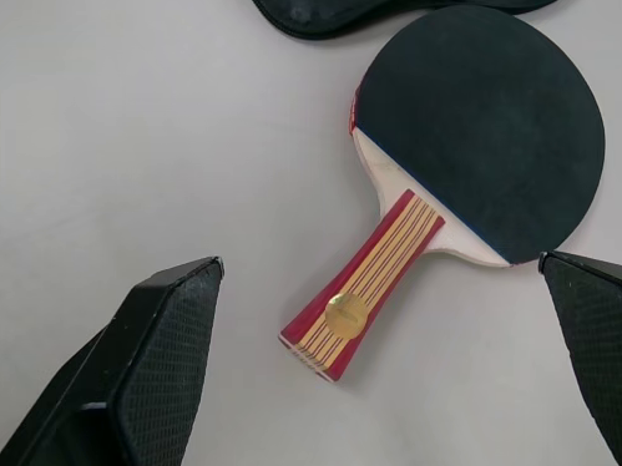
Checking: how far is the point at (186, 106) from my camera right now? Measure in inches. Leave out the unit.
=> 9.9
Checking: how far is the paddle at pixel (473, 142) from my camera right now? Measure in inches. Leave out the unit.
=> 10.9
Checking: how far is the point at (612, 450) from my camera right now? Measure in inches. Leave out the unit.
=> 3.1
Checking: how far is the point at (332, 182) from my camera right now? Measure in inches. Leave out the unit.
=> 10.2
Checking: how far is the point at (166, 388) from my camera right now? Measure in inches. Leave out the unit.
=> 2.9
